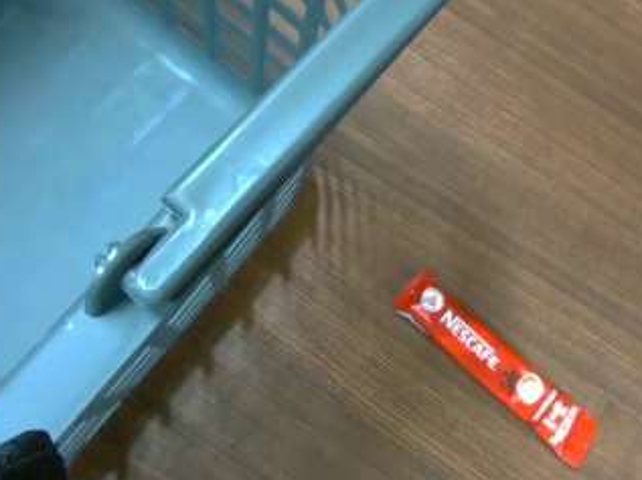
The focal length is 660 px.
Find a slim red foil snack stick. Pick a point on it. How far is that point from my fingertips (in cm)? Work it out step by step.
Where the fingertips would meet: pixel (387, 466), depth ≈ 9.5 cm
Slim red foil snack stick: pixel (566, 426), depth ≈ 42.0 cm
Forward = object depth - fingertip depth = 42.0 - 9.5 = 32.5 cm
Right of the fingertips ≈ 11.1 cm
Down from the fingertips ≈ 8.9 cm
Straight-line distance = √(forward² + right² + down²) = √(32.5² + 11.1² + 8.9²) = 35.5 cm
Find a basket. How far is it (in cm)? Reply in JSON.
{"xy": [65, 49], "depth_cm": 41.6}
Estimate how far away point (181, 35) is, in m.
0.423
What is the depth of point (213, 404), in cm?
39.8
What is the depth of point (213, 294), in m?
0.389
